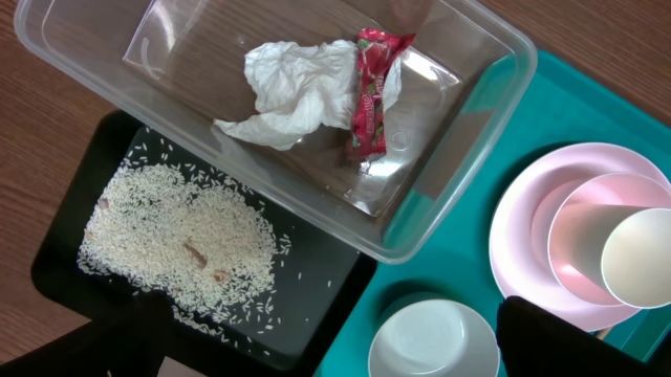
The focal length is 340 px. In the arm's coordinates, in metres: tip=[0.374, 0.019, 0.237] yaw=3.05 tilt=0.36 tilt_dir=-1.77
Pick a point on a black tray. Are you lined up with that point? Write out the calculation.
Black tray: pixel (327, 262)
Going straight down, the gripper lands at: (327, 214)
Error right in the picture ≈ 0.002 m
Error up in the picture ≈ -0.064 m
Picture right, in the arm's axes = (cos(yaw), sin(yaw)) = (cos(3.05), sin(3.05)) = (-0.996, 0.091)
Picture up, in the arm's axes = (-sin(yaw), cos(yaw)) = (-0.091, -0.996)
Move = error right · picture right + error up · picture up = 0.002 · (-0.996, 0.091) + (-0.064) · (-0.091, -0.996) = (0.004, 0.064) m
Goal = tip + move = (0.374, 0.019) + (0.004, 0.064) = (0.378, 0.083) m
Length of the move = √(0.004² + 0.064²) = 0.064 m
Lined up (within 0.02 m)? 0.064 ≥ 0.02, so no
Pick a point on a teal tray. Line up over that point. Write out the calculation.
Teal tray: pixel (571, 111)
Going straight down, the gripper lands at: (327, 214)
Error right in the picture ≈ 0.239 m
Error up in the picture ≈ 0.089 m
Picture right, in the arm's axes = (cos(yaw), sin(yaw)) = (cos(3.05), sin(3.05)) = (-0.996, 0.091)
Picture up, in the arm's axes = (-sin(yaw), cos(yaw)) = (-0.091, -0.996)
Move = error right · picture right + error up · picture up = 0.239 · (-0.996, 0.091) + 0.089 · (-0.091, -0.996) = (-0.246, -0.067) m
Goal = tip + move = (0.374, 0.019) + (-0.246, -0.067) = (0.128, -0.048) m
Length of the move = √((-0.246)² + (-0.067)²) = 0.255 m
Lined up to begin with (within 0.02 m)? 0.255 ≥ 0.02, so no
